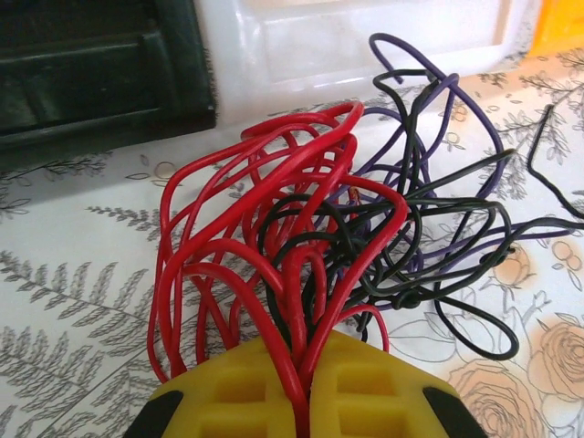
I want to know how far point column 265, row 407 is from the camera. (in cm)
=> It's 5.9 centimetres away.
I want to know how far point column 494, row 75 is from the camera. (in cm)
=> It's 17.3 centimetres away.
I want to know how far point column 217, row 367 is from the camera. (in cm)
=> It's 7.2 centimetres away.
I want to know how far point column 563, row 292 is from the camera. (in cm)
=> It's 13.8 centimetres away.
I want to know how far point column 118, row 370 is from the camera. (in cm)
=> It's 10.4 centimetres away.
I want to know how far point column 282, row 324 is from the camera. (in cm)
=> It's 7.9 centimetres away.
